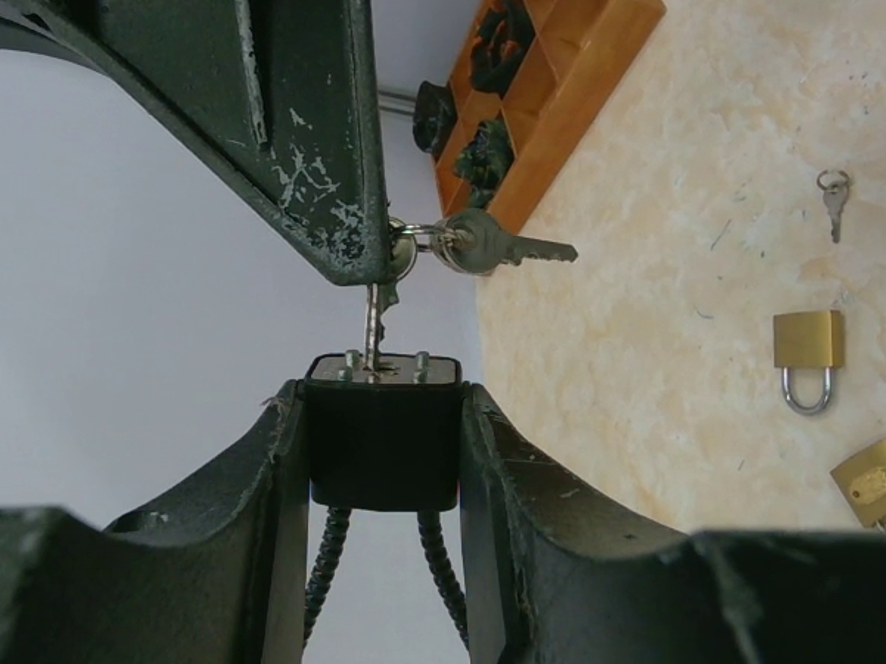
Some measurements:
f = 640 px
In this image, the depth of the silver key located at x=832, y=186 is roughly 36 centimeters.
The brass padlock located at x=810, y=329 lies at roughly 35 centimeters from the camera.
